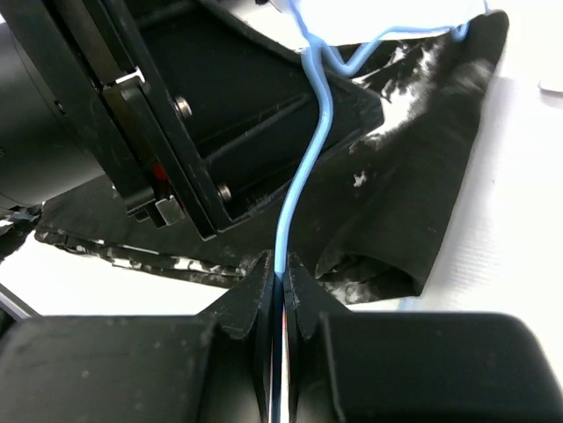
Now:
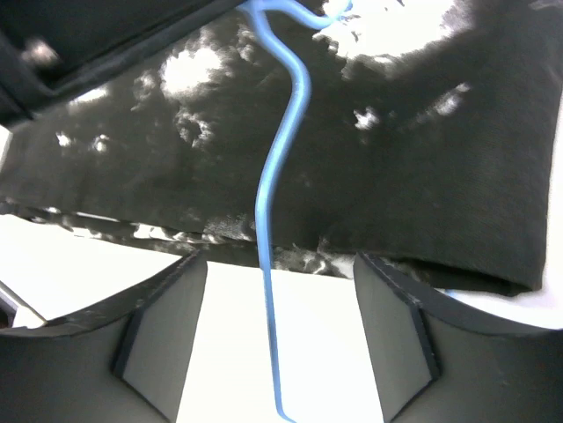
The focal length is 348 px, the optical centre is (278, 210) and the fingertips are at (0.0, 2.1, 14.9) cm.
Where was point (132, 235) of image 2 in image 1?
[172, 267]
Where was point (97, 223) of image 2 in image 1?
[140, 255]
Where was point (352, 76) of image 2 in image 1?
[355, 150]
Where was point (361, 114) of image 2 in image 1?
[358, 176]
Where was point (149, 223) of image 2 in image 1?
[189, 257]
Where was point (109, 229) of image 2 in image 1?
[150, 261]
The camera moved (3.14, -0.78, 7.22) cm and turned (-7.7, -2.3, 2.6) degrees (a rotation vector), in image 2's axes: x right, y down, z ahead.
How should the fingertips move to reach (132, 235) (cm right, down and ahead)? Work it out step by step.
Match in image 1: (172, 267)
Lens distortion: small
With the camera's turn undone = (172, 267) rotated by (7.7, 2.3, -2.6) degrees = (190, 224)
Shift in x = 190 − 132 = 58 px
Pixels from centre = 190 − 278 = -88 px
Depth = (focal length × move right − pixels from centre × move ahead) ÷ shift = (348 × 3.14 − (-88) × 7.22) ÷ 58 = (1092.72 − (-635.36)) ÷ 58 = 1728.08 ÷ 58 = 29.8 cm
Right of the camera ≈ -12.6 cm
Down from the camera ≈ 2.2 cm
Offset = (right, down, depth) − fingertips = (-12.6, 2.2, 29.8) − (0.0, 2.1, 14.9) = (-12.6, 0.1, 14.9) cm
Would closing now pinch that exact spot? no
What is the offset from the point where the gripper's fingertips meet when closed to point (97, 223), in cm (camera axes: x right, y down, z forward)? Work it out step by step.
Match in image 1: (140, 255)
Lens distortion: small
With the camera's turn undone = (140, 255) rotated by (7.7, 2.3, -2.6) degrees = (158, 213)
Shift in x = 158 − 97 = 61 px
Pixels from centre = 158 − 278 = -120 px
Depth = (focal length × move right − pixels from centre × move ahead) ÷ shift = (348 × 3.14 − (-120) × 7.22) ÷ 61 = (1092.72 − (-866.4)) ÷ 61 = 1959.12 ÷ 61 = 32.1 cm
Right of the camera ≈ -16.9 cm
Down from the camera ≈ 1.2 cm
Offset = (right, down, depth) − fingertips = (-16.9, 1.2, 32.1) − (0.0, 2.1, 14.9) = (-16.9, -0.9, 17.2) cm
Would closing now pinch that exact spot? no
